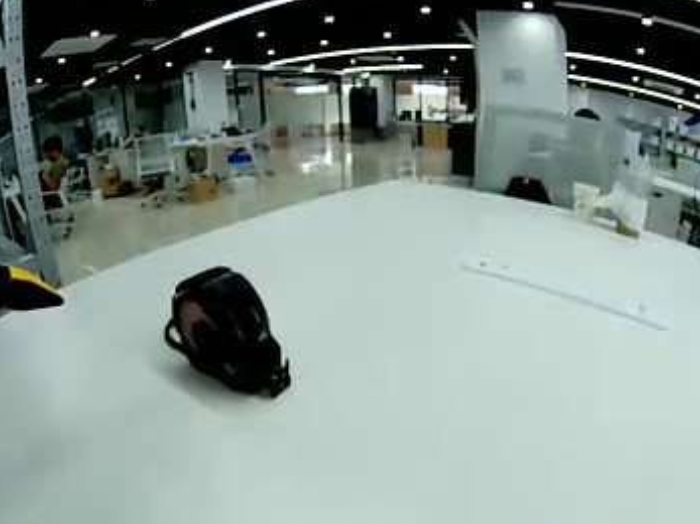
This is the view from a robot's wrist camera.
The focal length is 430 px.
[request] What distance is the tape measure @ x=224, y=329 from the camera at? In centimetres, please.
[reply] 29.8
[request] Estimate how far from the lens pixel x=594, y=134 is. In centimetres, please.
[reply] 104.9
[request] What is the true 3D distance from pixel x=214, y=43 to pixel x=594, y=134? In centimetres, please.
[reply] 545.2
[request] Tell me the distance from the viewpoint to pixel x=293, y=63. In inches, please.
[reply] 207.5
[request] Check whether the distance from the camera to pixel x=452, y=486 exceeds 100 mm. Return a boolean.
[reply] true
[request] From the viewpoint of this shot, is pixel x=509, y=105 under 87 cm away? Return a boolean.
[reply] false
